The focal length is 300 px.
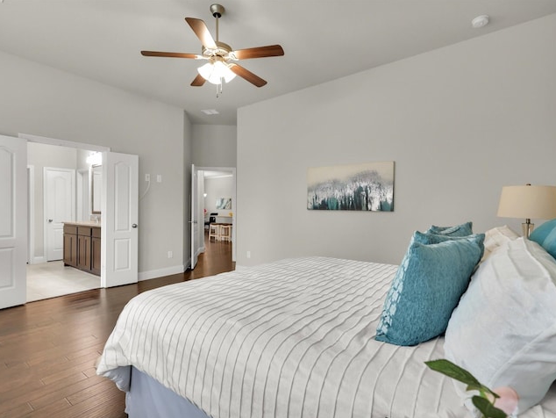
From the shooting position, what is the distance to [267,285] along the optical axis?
1777 mm

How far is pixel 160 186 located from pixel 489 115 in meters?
4.69

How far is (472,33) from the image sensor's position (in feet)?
10.0

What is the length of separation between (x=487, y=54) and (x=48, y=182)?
7607 mm

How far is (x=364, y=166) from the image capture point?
153 inches

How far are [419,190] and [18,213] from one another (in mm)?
4701

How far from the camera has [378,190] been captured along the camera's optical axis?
377 centimetres

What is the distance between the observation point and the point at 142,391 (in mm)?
1518

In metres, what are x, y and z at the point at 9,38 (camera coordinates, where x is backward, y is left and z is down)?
(-3.16, 2.85, -1.81)

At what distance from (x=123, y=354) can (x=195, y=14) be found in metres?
2.83

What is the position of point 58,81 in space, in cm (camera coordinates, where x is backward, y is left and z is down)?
(-388, 286, -166)

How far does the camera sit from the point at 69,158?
6.45m

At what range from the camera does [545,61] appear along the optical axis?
2816 millimetres

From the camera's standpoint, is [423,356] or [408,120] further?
[408,120]

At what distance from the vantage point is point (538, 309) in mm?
694

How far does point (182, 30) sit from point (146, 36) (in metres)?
0.42

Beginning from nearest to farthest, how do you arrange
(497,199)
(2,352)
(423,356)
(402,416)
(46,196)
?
(402,416)
(423,356)
(2,352)
(497,199)
(46,196)

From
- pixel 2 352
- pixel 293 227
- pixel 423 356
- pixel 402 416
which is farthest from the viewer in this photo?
pixel 293 227

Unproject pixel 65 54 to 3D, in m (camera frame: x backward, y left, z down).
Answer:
(-3.50, 2.49, -1.81)

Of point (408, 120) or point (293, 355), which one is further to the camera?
point (408, 120)

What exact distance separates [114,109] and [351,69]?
3456 mm

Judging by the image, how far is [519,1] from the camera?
2582 mm

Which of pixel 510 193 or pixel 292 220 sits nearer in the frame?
pixel 510 193
